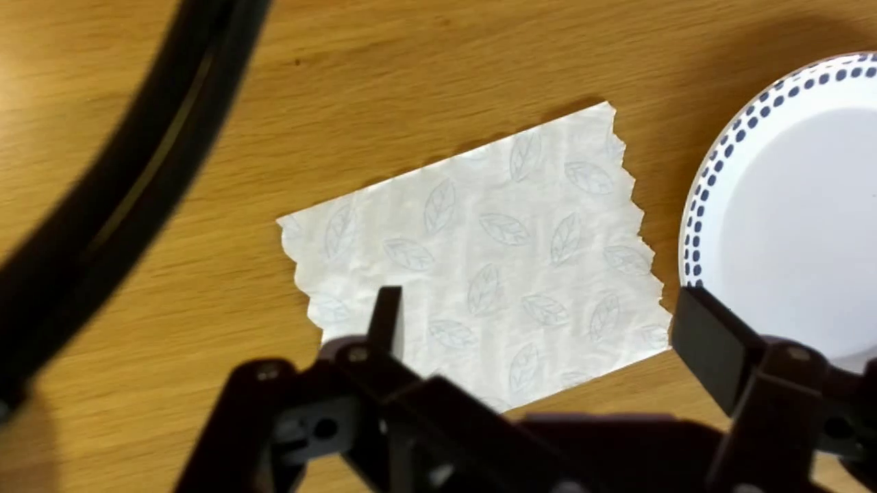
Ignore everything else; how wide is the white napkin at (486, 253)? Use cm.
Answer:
24.4cm.
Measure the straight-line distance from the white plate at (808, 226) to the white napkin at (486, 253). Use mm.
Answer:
244mm.
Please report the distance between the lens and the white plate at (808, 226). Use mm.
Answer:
377mm.
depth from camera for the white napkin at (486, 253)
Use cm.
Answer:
36.0cm.
